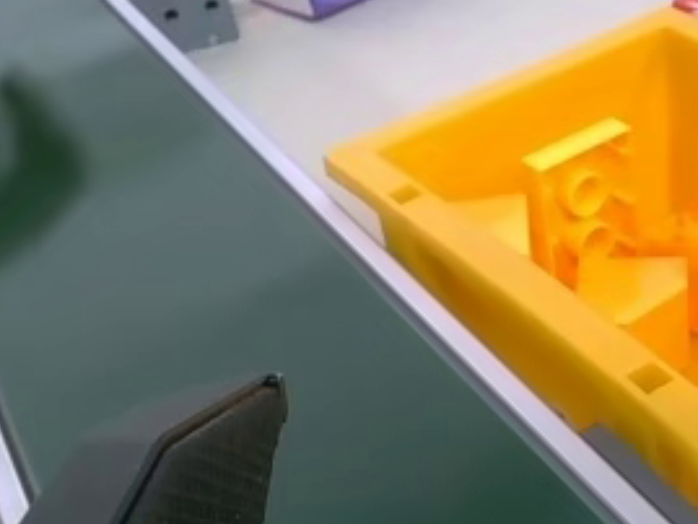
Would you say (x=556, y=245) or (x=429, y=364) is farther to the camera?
(x=556, y=245)

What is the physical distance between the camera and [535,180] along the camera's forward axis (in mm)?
264

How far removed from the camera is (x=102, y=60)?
14.13 inches

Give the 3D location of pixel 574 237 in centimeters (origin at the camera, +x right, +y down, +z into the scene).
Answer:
(6.0, -0.7, 27.1)

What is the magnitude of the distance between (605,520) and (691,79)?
0.168 meters

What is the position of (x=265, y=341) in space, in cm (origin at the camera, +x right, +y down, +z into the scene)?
(-1.6, 1.6, 21.5)

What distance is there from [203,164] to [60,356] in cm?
7.8

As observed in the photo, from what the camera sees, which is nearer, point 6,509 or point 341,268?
point 6,509

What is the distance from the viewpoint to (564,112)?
11.14 inches

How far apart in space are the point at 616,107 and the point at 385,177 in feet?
0.271

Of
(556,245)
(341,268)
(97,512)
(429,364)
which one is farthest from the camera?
(556,245)

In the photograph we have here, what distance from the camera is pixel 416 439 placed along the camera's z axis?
18.2 centimetres

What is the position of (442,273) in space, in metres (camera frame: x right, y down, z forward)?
(0.021, 0.003, 0.227)

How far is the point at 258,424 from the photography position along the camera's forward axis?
98mm

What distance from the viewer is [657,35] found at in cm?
29.0

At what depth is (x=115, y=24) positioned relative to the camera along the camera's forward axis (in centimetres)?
38.6

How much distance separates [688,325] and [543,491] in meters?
0.119

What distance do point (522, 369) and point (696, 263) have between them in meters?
0.084

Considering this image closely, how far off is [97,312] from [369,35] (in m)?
0.306

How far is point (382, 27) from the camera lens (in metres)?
0.511

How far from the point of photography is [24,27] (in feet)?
1.308

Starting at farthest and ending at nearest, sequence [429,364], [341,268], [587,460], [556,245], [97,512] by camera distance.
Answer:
[556,245], [341,268], [429,364], [587,460], [97,512]

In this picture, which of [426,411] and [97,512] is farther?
[426,411]
